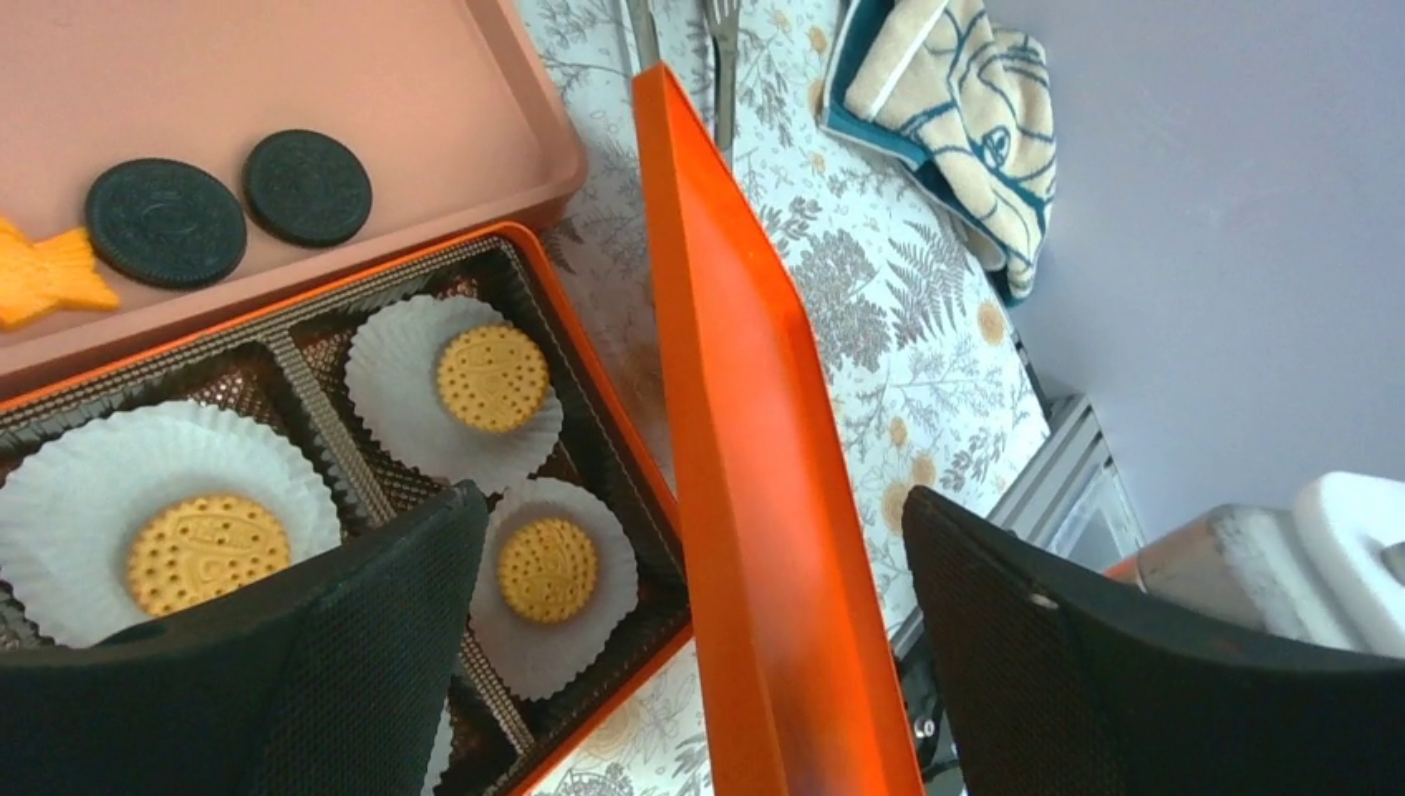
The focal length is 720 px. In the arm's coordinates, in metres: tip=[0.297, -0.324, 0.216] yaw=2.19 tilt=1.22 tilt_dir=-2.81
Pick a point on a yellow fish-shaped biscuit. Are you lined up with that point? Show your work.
Yellow fish-shaped biscuit: pixel (50, 281)
Where the gripper would land if lowered straight down: (422, 537)
Offset right in the image ≈ -0.129 m
Offset up in the image ≈ 0.074 m
Image right, in the arm's axes = (cos(yaw), sin(yaw)) = (cos(2.19), sin(2.19)) = (-0.580, 0.814)
Image up, in the arm's axes = (-sin(yaw), cos(yaw)) = (-0.814, -0.580)
Move = offset right × image right + offset up × image up = -0.129 × (-0.580, 0.814) + 0.074 × (-0.814, -0.580) = (0.015, -0.148) m
New position = tip + move = (0.297, -0.324) + (0.015, -0.148) = (0.312, -0.472) m
Distance to move = √(0.015² + (-0.148)²) = 0.149 m
Lined up (within 0.02 m)? 0.149 ≥ 0.02, so no
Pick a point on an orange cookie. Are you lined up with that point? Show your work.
Orange cookie: pixel (212, 546)
Where the gripper would land if lowered straight down: (422, 537)
Offset right in the image ≈ -0.073 m
Offset up in the image ≈ -0.007 m
Image right, in the arm's axes = (cos(yaw), sin(yaw)) = (cos(2.19), sin(2.19)) = (-0.580, 0.814)
Image up, in the arm's axes = (-sin(yaw), cos(yaw)) = (-0.814, -0.580)
Move = offset right × image right + offset up × image up = -0.073 × (-0.580, 0.814) + (-0.007) × (-0.814, -0.580) = (0.048, -0.055) m
New position = tip + move = (0.297, -0.324) + (0.048, -0.055) = (0.345, -0.379) m
Distance to move = √(0.048² + (-0.055)²) = 0.073 m
Lined up (within 0.02 m)? 0.073 ≥ 0.02, so no
